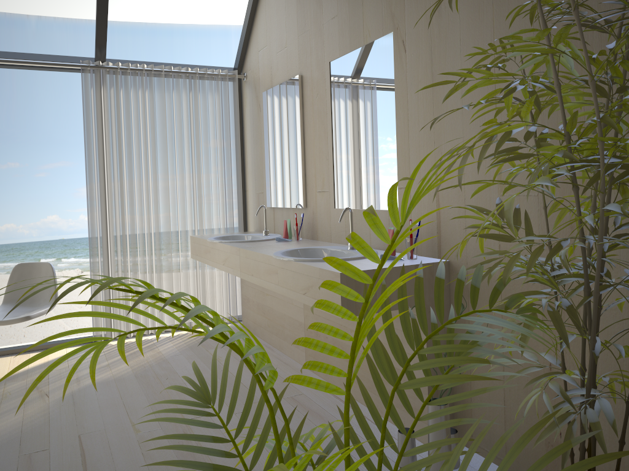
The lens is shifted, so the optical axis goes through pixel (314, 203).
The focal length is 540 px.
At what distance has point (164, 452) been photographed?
2.31 m

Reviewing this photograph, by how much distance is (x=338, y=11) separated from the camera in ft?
10.1

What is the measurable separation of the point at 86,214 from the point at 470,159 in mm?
12975

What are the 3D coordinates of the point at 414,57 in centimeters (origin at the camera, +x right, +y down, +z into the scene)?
(45, -66, 247)

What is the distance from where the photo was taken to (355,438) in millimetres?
887

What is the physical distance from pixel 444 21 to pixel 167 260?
287cm

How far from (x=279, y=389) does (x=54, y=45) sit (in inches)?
507

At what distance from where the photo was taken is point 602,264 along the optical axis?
113 cm

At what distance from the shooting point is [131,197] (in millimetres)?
4124

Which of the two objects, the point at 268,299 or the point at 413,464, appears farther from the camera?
the point at 268,299

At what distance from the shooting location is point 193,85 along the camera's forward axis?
436 centimetres

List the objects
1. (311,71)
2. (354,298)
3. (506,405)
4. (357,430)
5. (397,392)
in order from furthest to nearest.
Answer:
(311,71), (357,430), (506,405), (397,392), (354,298)

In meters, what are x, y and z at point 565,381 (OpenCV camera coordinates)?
(0.53, 0.38, 1.16)

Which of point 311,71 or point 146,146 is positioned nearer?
point 311,71

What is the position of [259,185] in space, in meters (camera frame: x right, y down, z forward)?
(-0.44, -0.14, 4.32)

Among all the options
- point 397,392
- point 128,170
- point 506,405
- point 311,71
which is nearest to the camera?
point 397,392

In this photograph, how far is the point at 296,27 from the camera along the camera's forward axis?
11.7 feet

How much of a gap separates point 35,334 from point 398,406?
42.6ft

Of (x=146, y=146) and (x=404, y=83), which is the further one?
(x=146, y=146)

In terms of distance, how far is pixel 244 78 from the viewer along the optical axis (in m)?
4.51

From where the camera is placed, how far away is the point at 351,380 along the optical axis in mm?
727

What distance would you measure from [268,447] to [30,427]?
222 centimetres

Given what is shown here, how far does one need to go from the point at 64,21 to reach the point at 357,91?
12.7m
